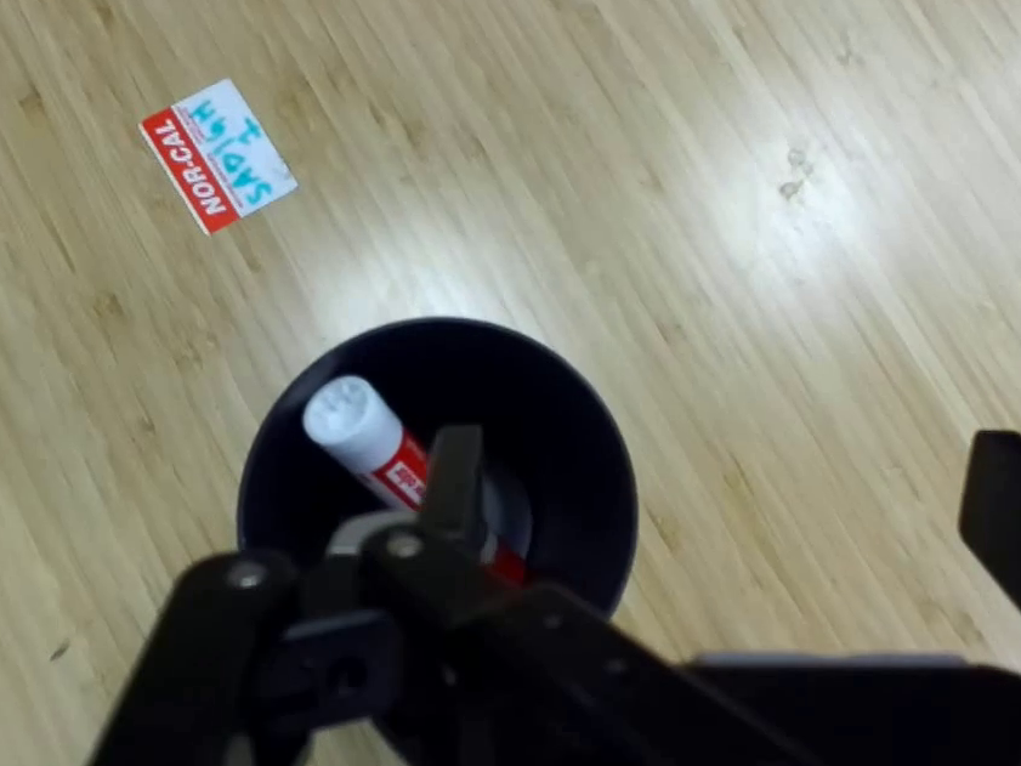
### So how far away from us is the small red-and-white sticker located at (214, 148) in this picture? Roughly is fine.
33 cm.

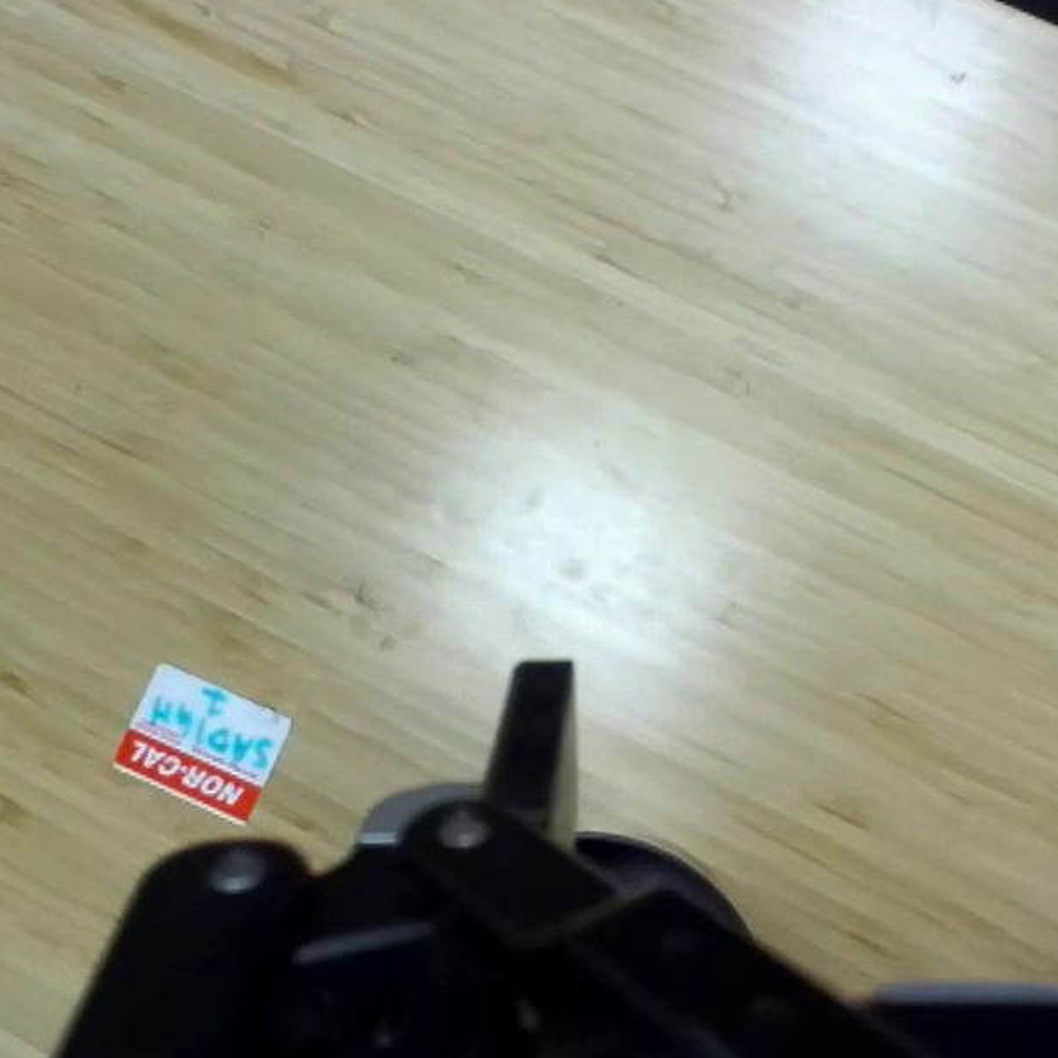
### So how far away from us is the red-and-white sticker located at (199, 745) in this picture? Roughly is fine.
42 cm.

